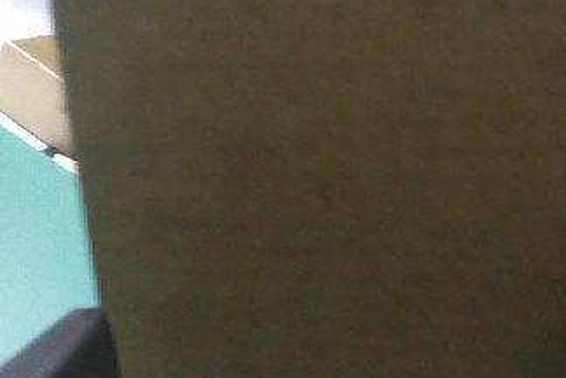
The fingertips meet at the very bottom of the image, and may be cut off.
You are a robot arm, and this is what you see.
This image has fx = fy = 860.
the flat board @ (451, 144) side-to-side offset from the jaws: Right: 1.1 centimeters
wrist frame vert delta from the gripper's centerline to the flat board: Up: 3.1 centimeters
